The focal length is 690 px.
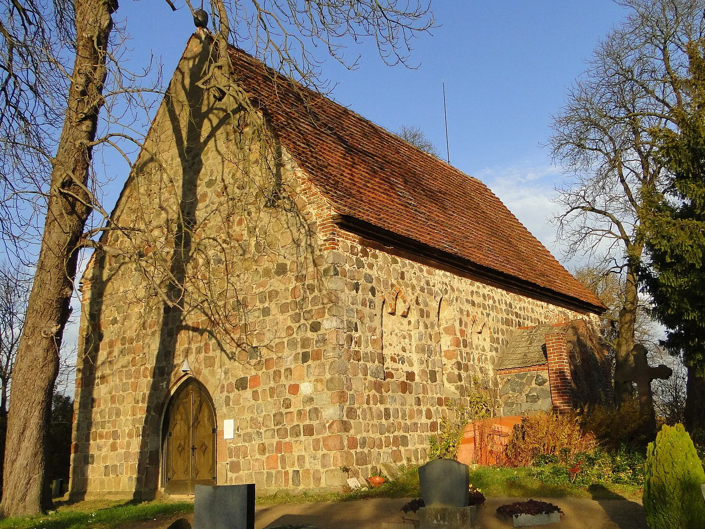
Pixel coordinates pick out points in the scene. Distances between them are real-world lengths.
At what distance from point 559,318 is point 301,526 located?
13.1 m

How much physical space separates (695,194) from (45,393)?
11.2m

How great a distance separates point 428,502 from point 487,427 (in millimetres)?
5085

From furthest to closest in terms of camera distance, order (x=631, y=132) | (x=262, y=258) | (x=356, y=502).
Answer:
(x=631, y=132), (x=262, y=258), (x=356, y=502)

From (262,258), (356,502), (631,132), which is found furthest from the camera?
(631,132)

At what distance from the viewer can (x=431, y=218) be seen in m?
16.2

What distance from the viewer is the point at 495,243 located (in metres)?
18.8

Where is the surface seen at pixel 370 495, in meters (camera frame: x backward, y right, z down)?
(-11.13, 0.30, 3.76)

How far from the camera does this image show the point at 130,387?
15.1 meters

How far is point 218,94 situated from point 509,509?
997cm

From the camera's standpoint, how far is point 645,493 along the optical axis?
7.15 metres

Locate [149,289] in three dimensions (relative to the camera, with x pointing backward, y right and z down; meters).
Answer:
(-15.25, -4.48, 0.55)

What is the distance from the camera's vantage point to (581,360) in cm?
1692

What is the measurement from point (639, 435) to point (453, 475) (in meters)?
7.58

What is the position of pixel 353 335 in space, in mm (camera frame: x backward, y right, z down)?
(-12331, 19, 1271)

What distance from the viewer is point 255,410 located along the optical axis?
41.8 feet

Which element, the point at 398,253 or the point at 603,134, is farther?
the point at 603,134

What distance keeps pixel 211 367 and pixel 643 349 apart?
9978mm

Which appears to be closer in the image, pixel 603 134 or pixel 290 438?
pixel 290 438

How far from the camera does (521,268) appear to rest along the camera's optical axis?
60.4ft

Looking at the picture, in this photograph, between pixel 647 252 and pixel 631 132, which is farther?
pixel 631 132

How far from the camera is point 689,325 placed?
12.0 metres

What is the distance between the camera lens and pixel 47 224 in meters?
12.1
